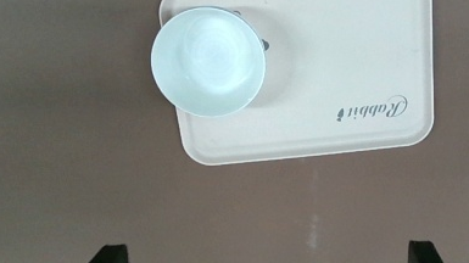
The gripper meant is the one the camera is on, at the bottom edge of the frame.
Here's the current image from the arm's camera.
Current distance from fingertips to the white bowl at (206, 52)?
approx 39.1 centimetres
